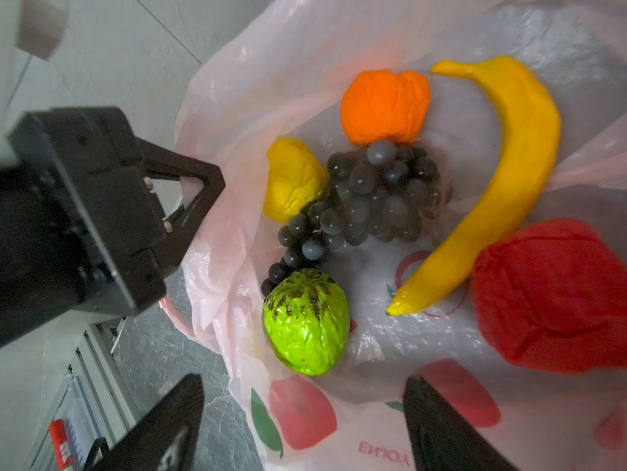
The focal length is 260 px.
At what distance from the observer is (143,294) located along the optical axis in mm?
88

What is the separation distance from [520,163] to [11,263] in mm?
245

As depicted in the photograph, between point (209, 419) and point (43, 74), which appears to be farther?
point (43, 74)

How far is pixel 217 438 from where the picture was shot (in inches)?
10.23

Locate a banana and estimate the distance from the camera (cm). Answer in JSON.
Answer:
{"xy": [513, 163], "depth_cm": 17.0}

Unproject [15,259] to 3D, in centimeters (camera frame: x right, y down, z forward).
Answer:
(-9.4, 0.7, 7.9)

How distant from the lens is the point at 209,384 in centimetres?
28.0

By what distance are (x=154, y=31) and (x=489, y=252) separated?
0.463 meters

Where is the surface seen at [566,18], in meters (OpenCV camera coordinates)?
(0.184, -0.148, 0.200)

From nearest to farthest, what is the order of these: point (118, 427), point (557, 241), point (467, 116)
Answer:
point (557, 241), point (467, 116), point (118, 427)

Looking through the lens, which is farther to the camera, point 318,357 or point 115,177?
point 318,357

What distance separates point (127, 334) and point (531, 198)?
0.476 m

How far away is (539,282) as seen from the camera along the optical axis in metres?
0.126

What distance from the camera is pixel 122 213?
0.287 ft

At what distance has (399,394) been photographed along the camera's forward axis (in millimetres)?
188

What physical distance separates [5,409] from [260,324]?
1.621 ft

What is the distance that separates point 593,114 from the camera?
0.180 metres

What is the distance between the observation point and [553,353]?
0.122 meters
